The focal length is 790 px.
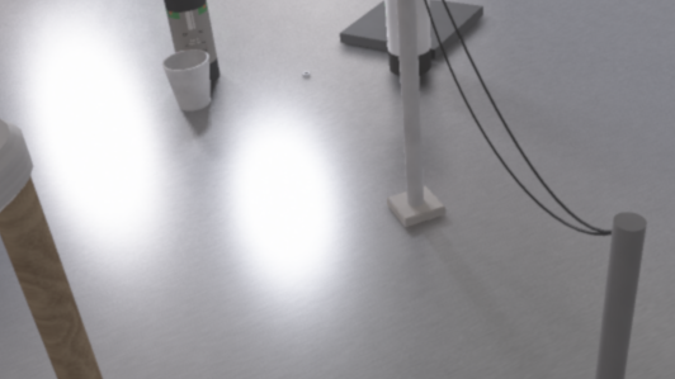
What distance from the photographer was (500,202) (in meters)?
1.095

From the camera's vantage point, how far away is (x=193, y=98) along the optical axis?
1.371 meters

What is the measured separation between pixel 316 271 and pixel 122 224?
0.310 metres

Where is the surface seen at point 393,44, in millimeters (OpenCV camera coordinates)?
(100, -255, 1394)

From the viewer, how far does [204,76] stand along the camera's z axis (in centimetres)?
136.1

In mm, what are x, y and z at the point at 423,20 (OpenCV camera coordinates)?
(148, -291, 1364)

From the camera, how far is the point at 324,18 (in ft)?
5.481

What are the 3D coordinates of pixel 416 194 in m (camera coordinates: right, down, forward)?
(0.105, 0.006, 1.067)

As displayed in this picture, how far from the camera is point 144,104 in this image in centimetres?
142.5

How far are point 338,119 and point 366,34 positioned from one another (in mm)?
288

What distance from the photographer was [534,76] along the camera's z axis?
1.375m

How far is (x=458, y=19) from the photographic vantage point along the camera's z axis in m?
1.548

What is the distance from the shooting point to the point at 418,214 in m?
1.065

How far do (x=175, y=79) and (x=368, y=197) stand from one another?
435 mm

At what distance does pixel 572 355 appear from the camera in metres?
0.868
